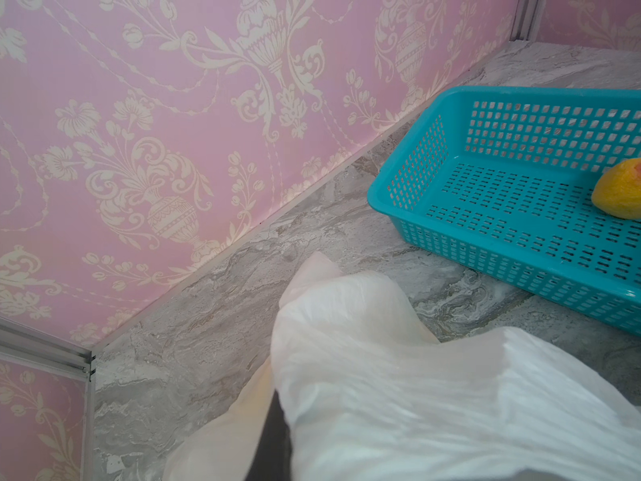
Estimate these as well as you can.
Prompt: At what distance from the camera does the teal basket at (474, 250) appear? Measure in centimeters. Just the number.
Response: 34.8

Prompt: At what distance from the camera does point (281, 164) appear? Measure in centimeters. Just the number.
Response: 54.2

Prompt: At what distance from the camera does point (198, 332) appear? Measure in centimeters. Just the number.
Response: 45.6

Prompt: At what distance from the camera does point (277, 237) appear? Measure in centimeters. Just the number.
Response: 53.4

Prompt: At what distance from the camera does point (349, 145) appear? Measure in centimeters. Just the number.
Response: 61.7

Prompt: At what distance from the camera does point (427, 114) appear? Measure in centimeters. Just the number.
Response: 45.5

